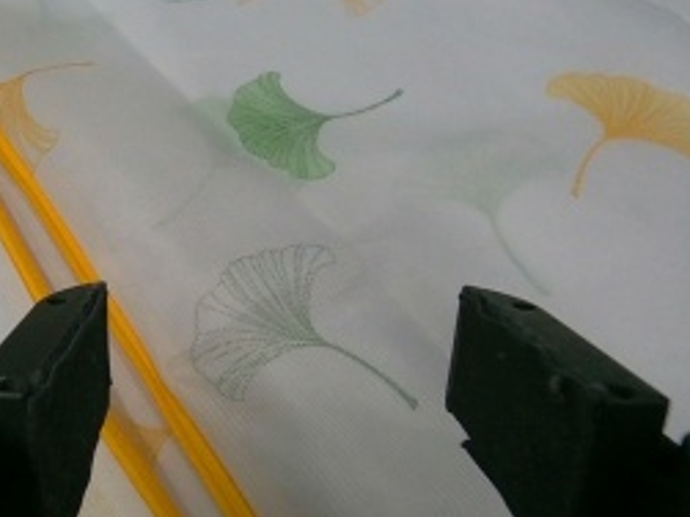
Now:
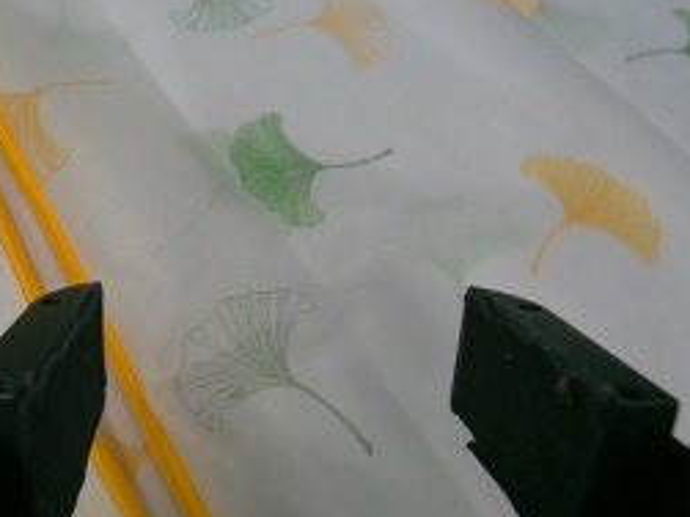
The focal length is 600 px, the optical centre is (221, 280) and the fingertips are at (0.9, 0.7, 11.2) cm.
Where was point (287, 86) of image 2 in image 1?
[282, 44]
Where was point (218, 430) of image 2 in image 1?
[242, 400]
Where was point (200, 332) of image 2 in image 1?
[212, 298]
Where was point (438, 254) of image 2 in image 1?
[465, 190]
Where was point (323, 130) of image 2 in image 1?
[325, 82]
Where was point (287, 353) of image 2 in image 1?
[309, 311]
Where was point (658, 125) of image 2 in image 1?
out of view
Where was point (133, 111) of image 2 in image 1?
[122, 88]
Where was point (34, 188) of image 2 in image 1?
[26, 175]
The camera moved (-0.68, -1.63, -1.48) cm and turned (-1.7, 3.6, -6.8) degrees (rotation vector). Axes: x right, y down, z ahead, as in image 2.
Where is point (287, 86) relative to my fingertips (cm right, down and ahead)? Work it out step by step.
In image 1: (282, 44)
Lens distortion: small
With the camera's turn undone = (282, 44) rotated by (1.7, -3.6, 6.8) degrees = (273, 31)
Disparity in y = 31 - 86 = -55 px
Pixels from centre = 31 - 280 = -249 px
Depth = (focal length * move down - pixels from centre * move ahead) / disparity = (600 * (-1.63) - (-249) * (-1.48)) / (-55) = (-978 - 368.52) / (-55) = -1346.52 / (-55) = 24.5 cm
Right of the camera = (x - centre x) * depth / focal length = (287 - 221) * 24.5 / 600 = 2.7 cm
Down from the camera = (y - centre y) * depth / focal length = (86 - 280) * 24.5 / 600 = -7.9 cm
Offset = (right, down, depth) - fingertips = (2.7, -7.9, 24.5) - (0.9, 0.7, 11.2) = (1.8, -8.6, 13.3) cm
Is that point where the fingertips would close? no
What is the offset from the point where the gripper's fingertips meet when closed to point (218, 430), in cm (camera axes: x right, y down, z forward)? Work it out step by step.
In image 1: (242, 400)
Lens distortion: small
With the camera's turn undone = (242, 400) rotated by (1.7, -3.6, 6.8) degrees = (191, 381)
Disparity in y = 381 - 430 = -49 px
Pixels from centre = 381 - 280 = 101 px
Depth = (focal length * move down - pixels from centre * move ahead) / disparity = (600 * (-1.63) - 101 * (-1.48)) / (-49) = (-978 - (-149.48)) / (-49) = -828.52 / (-49) = 16.9 cm
Right of the camera = (x - centre x) * depth / focal length = (218 - 221) * 16.9 / 600 = -0.1 cm
Down from the camera = (y - centre y) * depth / focal length = (430 - 280) * 16.9 / 600 = 4.2 cm
Offset = (right, down, depth) - fingertips = (-0.1, 4.2, 16.9) - (0.9, 0.7, 11.2) = (-1.0, 3.5, 5.7) cm
Is that point where the fingertips would close? no
